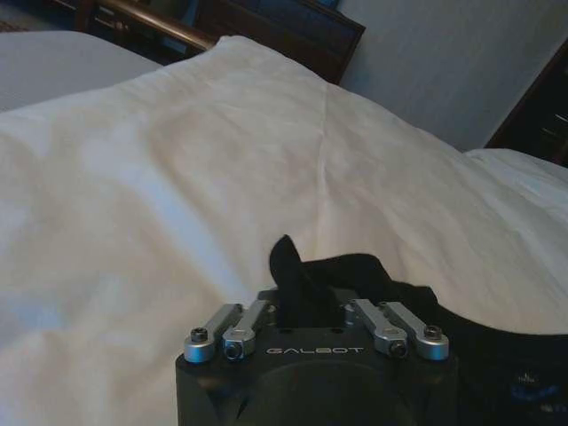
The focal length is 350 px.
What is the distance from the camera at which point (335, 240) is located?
302mm

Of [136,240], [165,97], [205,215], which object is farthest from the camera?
[165,97]

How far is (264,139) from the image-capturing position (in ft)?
1.484

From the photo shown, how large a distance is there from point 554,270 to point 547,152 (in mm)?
3158

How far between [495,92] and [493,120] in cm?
24.5

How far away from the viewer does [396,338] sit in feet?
0.396

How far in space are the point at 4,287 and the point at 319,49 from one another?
2709 millimetres

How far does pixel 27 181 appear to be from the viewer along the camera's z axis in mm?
221

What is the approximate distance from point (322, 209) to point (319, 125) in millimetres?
300

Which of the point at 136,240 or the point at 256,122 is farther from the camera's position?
the point at 256,122

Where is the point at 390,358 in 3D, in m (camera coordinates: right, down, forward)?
(0.036, 0.049, 0.121)

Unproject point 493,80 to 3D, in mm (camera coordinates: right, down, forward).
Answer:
(1795, -1186, 3004)

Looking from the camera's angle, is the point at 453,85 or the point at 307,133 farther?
the point at 453,85

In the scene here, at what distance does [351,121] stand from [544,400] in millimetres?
631

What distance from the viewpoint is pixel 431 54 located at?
2934mm

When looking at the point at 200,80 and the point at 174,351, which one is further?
the point at 200,80

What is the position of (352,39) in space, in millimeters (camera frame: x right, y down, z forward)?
(476, -1272, 2489)

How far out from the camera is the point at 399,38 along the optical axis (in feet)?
9.487

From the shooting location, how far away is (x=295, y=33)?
249.1 cm

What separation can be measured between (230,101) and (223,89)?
2.81 inches

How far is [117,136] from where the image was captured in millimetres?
310

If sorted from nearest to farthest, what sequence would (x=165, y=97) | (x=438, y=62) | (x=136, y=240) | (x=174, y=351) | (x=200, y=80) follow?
(x=174, y=351), (x=136, y=240), (x=165, y=97), (x=200, y=80), (x=438, y=62)

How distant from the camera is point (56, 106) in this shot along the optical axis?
31.9cm
